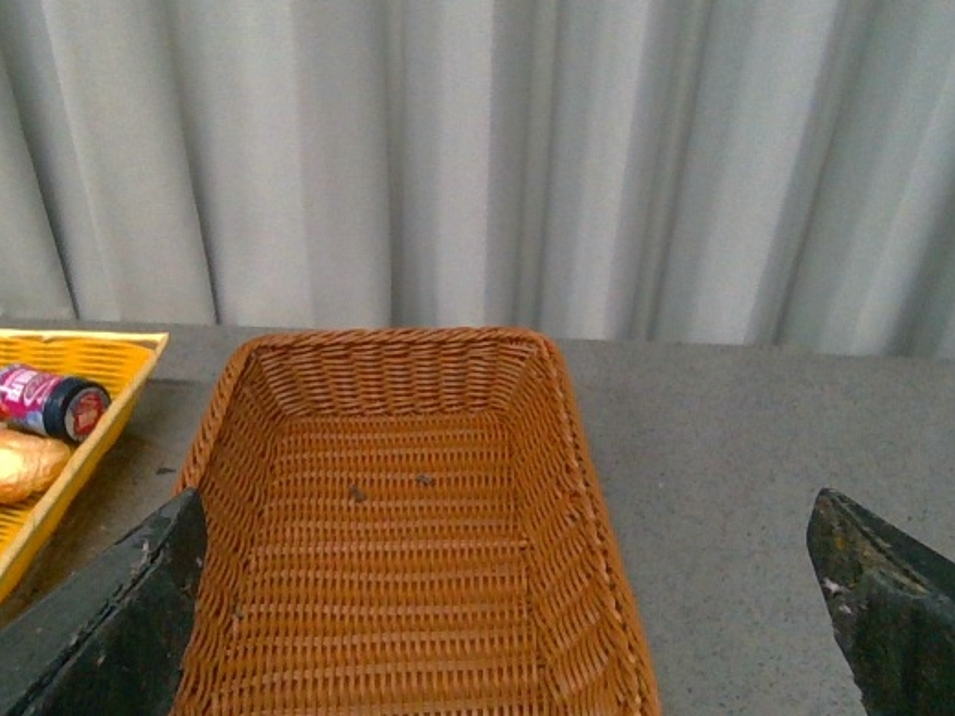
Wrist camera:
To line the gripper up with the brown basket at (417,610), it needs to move 17 mm to the left.
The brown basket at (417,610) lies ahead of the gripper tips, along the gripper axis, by 199 mm.
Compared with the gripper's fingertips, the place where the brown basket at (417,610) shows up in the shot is lower.
